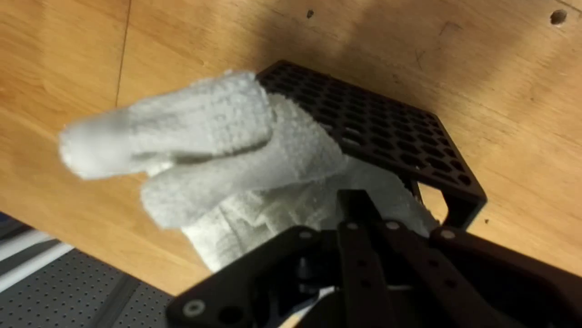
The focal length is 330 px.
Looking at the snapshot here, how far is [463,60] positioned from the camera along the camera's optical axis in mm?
249

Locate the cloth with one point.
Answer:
[204,120]

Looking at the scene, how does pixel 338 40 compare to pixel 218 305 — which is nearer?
pixel 218 305

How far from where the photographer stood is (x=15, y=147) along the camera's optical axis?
0.380m

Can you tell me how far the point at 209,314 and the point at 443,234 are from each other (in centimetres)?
8.4

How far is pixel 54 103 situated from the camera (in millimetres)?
341

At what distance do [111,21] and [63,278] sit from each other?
933 mm

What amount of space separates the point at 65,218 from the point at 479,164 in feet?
1.526

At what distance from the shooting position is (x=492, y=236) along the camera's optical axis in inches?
12.13

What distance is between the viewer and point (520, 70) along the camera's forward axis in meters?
0.244

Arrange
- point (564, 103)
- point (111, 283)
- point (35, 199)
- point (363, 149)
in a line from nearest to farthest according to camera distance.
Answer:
point (363, 149) < point (564, 103) < point (35, 199) < point (111, 283)

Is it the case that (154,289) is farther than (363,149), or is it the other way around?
(154,289)

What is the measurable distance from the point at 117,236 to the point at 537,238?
0.450 m

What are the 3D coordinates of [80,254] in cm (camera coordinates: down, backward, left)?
(27.1, -102.4, 65.1)

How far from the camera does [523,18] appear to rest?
0.230 meters

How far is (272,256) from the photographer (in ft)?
0.352

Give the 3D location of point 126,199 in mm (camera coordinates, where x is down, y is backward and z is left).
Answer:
(38, -380, 188)

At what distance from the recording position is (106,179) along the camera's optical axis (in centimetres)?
37.3
